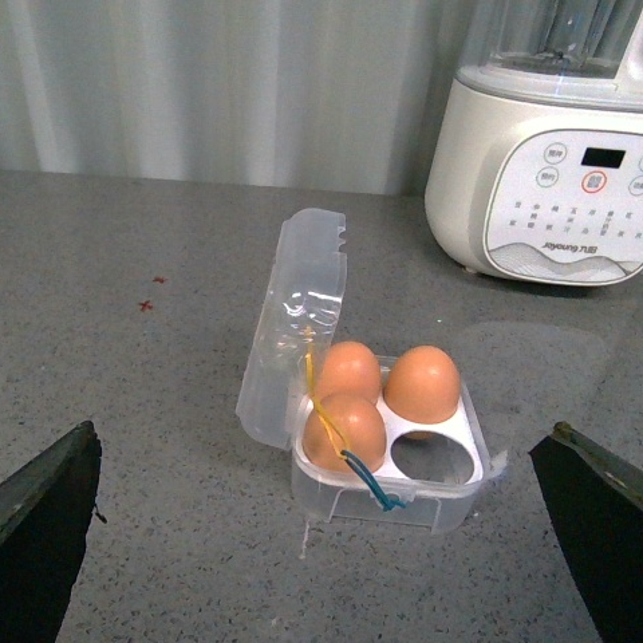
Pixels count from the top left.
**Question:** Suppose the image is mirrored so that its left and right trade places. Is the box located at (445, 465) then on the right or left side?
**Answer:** left

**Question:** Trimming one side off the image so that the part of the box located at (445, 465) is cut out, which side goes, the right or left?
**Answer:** right

